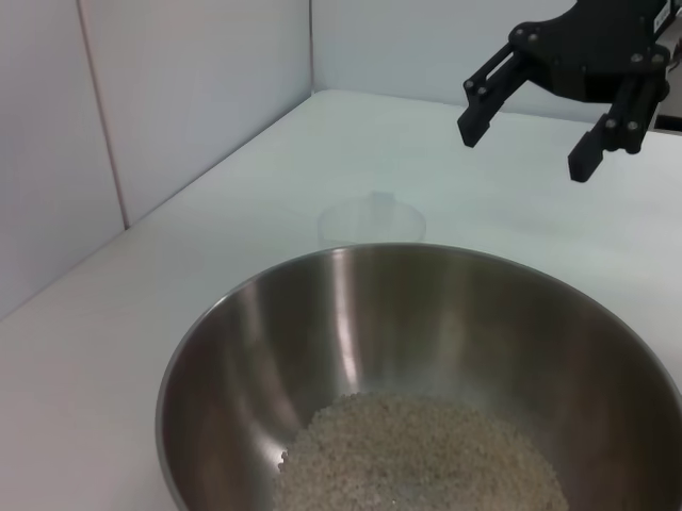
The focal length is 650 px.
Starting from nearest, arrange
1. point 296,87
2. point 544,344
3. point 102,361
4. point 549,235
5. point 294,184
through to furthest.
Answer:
point 544,344 → point 102,361 → point 549,235 → point 294,184 → point 296,87

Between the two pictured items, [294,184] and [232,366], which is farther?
[294,184]

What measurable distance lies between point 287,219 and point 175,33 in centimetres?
18.6

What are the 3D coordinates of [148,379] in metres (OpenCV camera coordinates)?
(-0.116, 0.076, 0.409)

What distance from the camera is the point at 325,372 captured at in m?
0.38

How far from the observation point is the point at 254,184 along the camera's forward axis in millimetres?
630

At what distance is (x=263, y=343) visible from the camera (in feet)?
1.12

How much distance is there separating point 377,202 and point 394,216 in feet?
0.10

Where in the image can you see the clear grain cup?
(372, 223)

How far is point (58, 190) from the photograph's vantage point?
479 millimetres

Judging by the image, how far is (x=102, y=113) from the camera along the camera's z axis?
0.50 metres

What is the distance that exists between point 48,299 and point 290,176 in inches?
10.23

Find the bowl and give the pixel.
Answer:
(352, 320)

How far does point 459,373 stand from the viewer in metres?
0.38

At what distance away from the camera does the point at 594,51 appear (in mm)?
353

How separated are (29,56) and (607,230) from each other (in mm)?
459

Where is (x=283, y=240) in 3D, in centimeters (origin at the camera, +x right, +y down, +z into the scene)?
(-4.2, -1.5, 54.4)

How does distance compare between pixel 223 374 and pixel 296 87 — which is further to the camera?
pixel 296 87

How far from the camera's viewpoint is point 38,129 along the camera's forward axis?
1.478 feet
